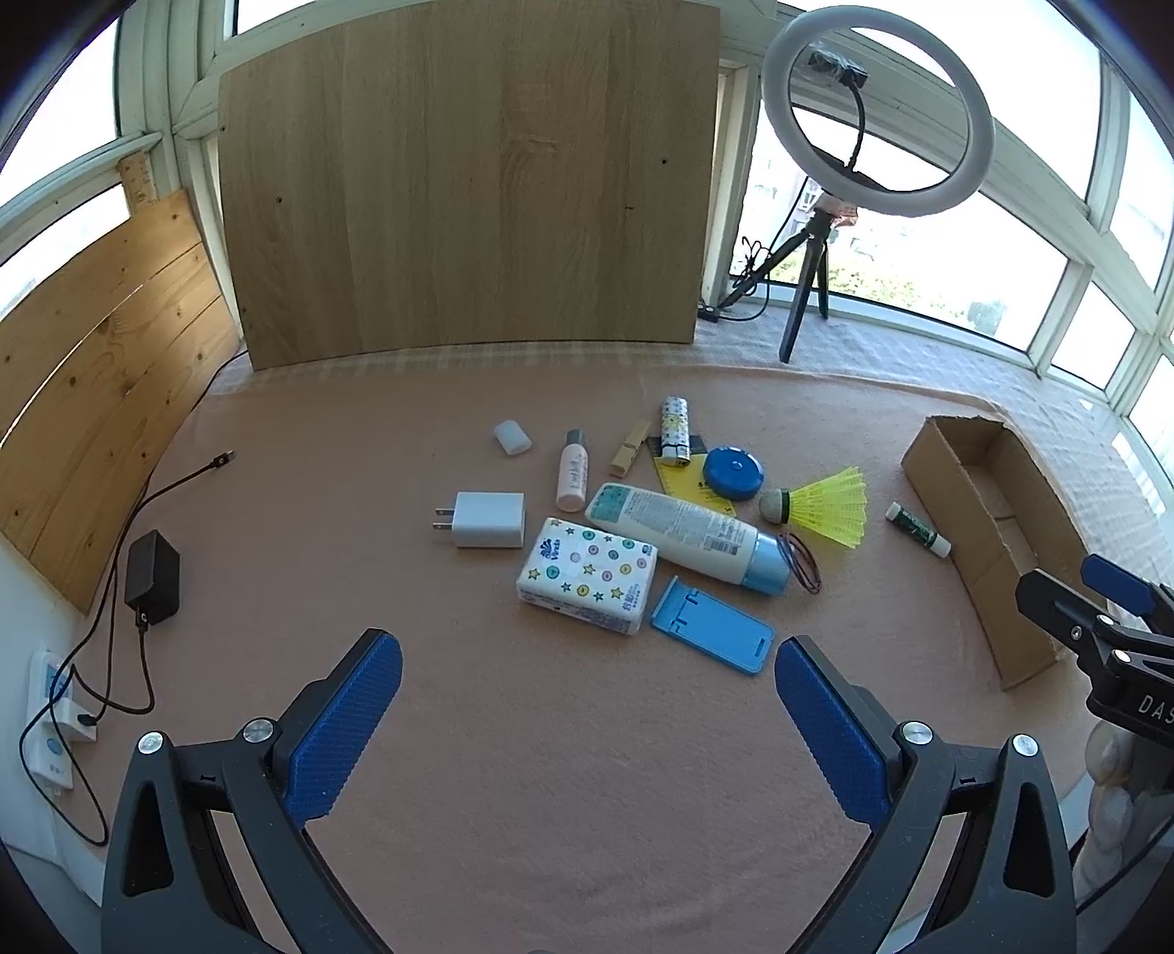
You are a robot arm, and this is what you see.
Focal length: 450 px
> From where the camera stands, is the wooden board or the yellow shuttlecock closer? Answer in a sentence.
The yellow shuttlecock is in front.
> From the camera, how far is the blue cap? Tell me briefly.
27.3 cm, roughly.
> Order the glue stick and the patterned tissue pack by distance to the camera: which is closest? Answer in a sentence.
It's the patterned tissue pack.
